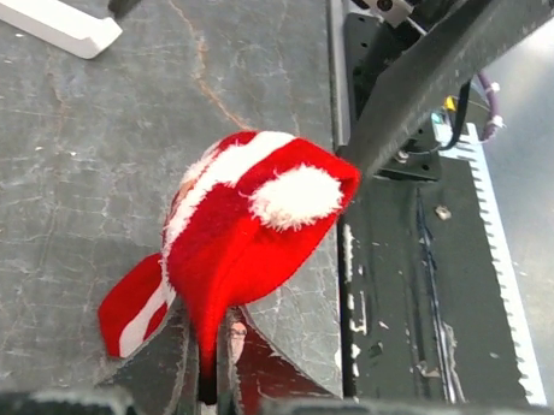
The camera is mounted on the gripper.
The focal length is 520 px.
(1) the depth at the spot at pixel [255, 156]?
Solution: It's roughly 0.131 m from the lens.
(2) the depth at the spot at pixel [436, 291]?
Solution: It's roughly 0.370 m from the lens.
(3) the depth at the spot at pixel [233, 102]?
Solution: It's roughly 0.428 m from the lens.
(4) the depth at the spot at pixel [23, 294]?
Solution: It's roughly 0.290 m from the lens.
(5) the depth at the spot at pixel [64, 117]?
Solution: It's roughly 0.373 m from the lens.
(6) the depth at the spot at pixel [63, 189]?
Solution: It's roughly 0.339 m from the lens.
